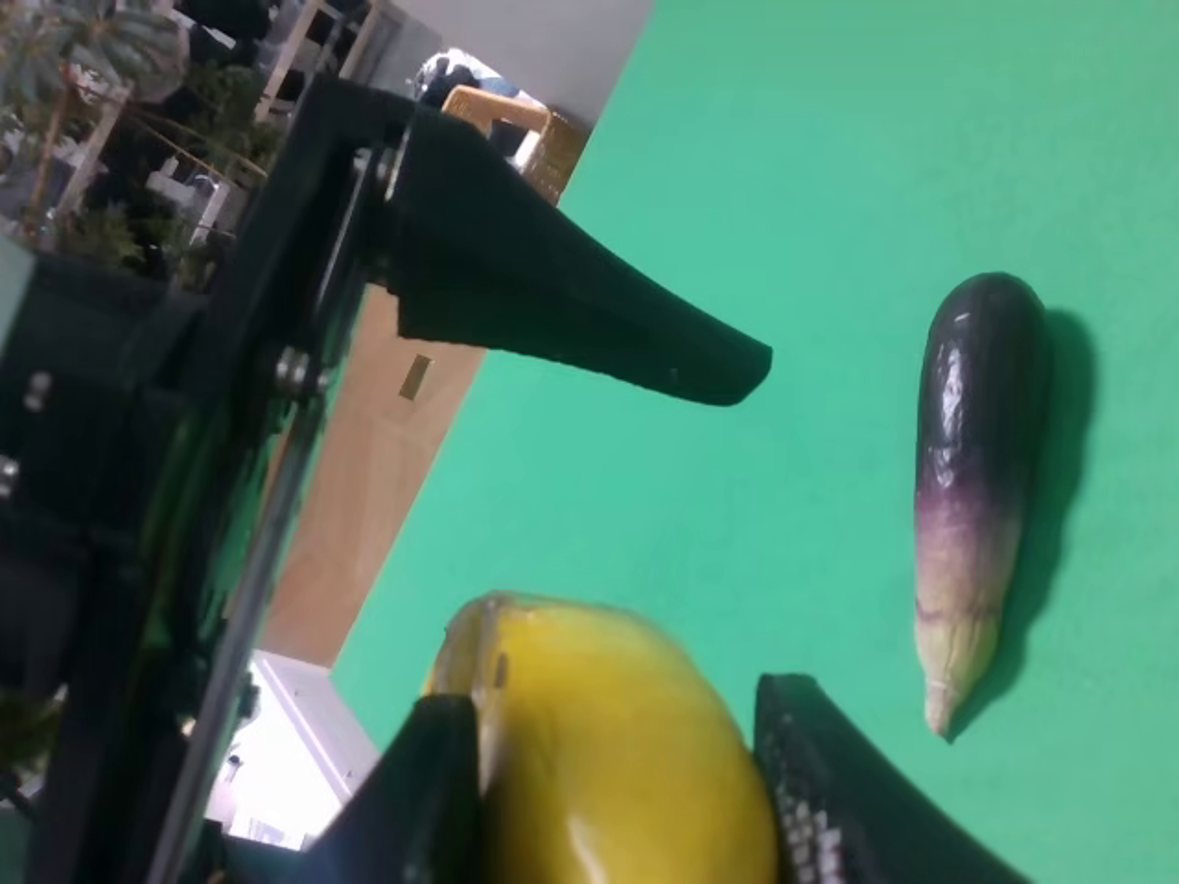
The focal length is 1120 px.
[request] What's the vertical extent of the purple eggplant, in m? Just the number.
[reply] 0.040
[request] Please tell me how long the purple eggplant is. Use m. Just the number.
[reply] 0.157
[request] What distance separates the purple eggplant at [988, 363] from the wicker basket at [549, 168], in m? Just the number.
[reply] 0.795
